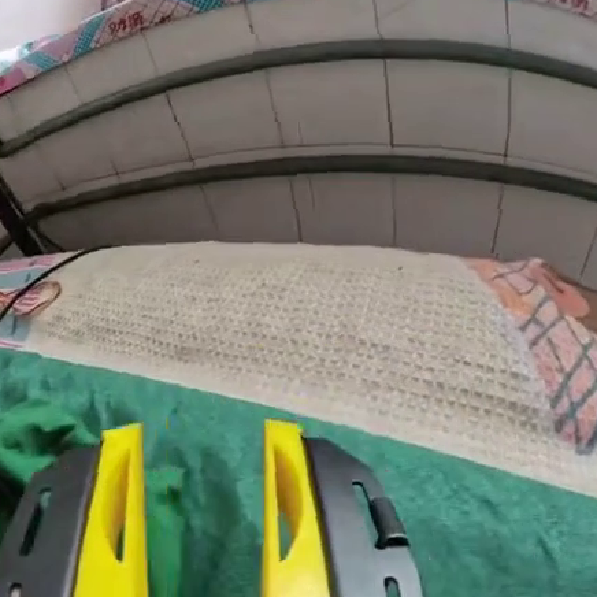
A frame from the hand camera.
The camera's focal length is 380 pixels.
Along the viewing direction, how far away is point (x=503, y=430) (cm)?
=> roughly 31 cm
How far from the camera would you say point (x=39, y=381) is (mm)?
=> roughly 391 mm
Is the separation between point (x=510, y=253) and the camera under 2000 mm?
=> yes
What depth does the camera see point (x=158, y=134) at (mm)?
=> roughly 958 mm
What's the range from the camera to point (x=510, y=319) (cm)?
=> roughly 41 cm
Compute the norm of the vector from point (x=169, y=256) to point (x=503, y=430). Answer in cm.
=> roughly 50 cm
